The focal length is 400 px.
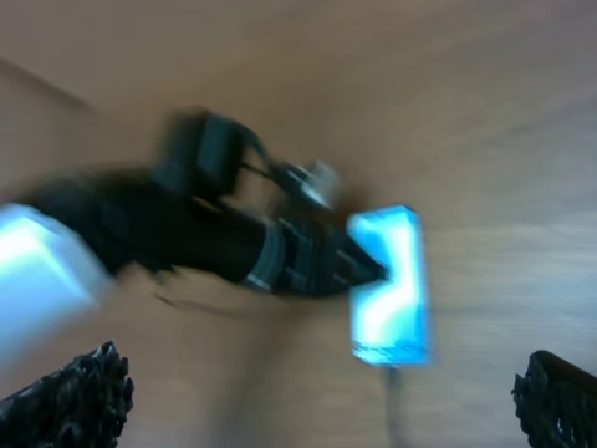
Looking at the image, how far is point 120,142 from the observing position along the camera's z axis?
2.501ft

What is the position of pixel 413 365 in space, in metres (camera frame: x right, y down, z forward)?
(0.112, 0.136, 0.381)

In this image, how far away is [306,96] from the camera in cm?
53.5

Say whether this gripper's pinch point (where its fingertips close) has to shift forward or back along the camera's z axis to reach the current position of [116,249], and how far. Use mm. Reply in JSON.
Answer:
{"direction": "forward", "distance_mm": 165}

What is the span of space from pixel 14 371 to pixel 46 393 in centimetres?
88.2

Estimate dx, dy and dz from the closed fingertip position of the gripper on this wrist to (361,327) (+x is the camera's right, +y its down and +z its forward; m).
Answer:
(0.059, 0.074, 0.323)

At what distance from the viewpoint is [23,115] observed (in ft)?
2.83

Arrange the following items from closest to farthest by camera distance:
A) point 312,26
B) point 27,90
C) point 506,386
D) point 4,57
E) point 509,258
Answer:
point 506,386 < point 509,258 < point 312,26 < point 4,57 < point 27,90

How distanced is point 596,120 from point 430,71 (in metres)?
0.17

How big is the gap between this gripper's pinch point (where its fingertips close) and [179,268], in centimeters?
23.5

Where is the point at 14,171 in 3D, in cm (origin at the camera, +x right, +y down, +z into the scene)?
(-55.7, -10.4, 83.7)

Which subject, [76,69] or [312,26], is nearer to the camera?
[312,26]

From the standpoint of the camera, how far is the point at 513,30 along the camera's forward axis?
39.9 centimetres

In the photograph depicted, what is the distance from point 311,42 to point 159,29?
0.29 meters

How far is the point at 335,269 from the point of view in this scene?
0.36 meters

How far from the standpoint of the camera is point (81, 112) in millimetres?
872

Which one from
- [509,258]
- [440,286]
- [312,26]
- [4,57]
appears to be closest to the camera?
[509,258]

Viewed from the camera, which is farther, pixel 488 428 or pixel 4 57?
pixel 4 57

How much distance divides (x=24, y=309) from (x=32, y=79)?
31.85 inches

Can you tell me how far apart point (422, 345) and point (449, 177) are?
17.0 centimetres

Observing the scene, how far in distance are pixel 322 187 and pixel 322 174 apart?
0.045ft

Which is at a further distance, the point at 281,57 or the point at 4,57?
the point at 4,57

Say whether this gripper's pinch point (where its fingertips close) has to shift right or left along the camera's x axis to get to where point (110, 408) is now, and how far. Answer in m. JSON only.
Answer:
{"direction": "left", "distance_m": 0.048}

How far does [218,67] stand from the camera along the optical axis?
0.65m

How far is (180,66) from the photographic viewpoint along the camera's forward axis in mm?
712

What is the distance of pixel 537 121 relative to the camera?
366 mm

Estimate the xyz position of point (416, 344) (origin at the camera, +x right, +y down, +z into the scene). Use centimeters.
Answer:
(11.5, 11.7, 38.4)
